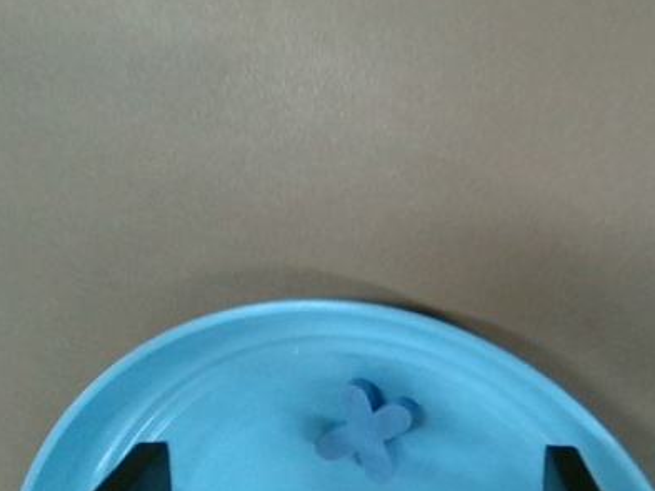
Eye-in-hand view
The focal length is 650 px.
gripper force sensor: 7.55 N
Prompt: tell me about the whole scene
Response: a round light-blue plate sits on a plain brownish surface, with only part of it in view. a small blue piece with rounded lobes, a bit like a flower or star, is on the plate. two dark gripper tips poke in at the bottom of the photo.

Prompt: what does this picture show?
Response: it shows a small blue flower-like piece on a light-blue plate, with a gripper's dark fingertips at the bottom edge.

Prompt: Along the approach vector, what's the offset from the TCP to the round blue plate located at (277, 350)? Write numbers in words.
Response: Three centimetres

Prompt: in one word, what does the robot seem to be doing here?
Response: placing

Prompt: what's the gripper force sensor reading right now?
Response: the gripper force sensor reads 7.55 N.

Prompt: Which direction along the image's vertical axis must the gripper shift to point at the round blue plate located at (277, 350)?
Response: Up

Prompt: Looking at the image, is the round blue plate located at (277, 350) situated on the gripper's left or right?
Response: Left

